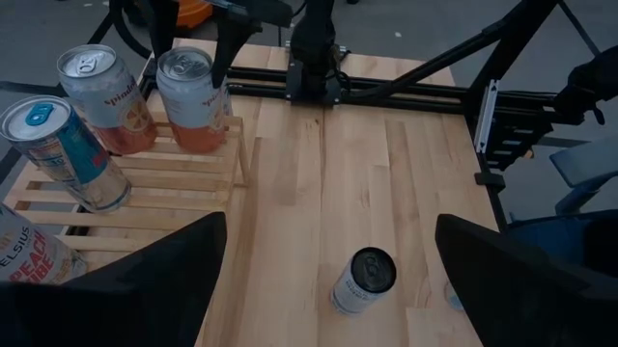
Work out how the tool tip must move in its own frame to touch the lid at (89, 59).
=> Left 23.6 centimetres, up 6.0 centimetres, forward 23.8 centimetres
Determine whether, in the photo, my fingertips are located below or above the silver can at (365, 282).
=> Above
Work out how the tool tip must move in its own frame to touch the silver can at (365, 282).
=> Right 5.0 centimetres, down 17.8 centimetres, forward 19.3 centimetres
